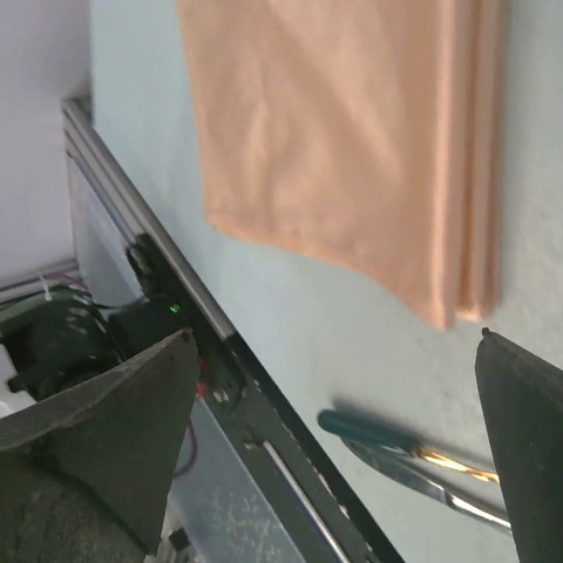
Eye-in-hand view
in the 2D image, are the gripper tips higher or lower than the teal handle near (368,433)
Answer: Higher.
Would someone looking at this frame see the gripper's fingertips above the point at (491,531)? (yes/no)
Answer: Yes.
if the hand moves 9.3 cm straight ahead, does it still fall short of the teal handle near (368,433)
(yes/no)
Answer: No.
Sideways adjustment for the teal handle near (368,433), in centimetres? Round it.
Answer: 2 cm to the right.
